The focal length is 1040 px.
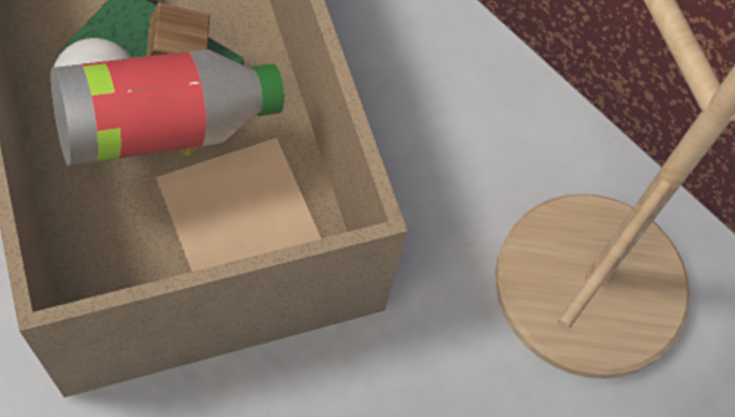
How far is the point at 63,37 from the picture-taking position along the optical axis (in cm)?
71.6

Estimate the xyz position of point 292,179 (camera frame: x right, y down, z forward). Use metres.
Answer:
(-0.049, -0.019, 0.678)

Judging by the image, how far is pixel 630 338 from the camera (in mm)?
642

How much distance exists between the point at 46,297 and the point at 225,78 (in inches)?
6.24

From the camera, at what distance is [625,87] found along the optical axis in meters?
1.23

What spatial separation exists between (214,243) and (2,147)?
0.15m

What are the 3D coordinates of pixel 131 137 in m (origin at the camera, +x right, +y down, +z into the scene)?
(-0.130, -0.039, 0.574)

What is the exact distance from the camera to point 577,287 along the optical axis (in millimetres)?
654

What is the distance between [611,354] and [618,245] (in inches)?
5.90

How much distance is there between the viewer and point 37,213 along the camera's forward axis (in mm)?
645

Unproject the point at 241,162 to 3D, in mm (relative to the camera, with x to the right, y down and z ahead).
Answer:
(-82, -30, 681)

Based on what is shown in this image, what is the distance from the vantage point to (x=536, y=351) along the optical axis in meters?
0.64

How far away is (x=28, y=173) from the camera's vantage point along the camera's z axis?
0.65 m

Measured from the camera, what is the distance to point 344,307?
62.2cm

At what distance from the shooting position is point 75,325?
0.52 metres
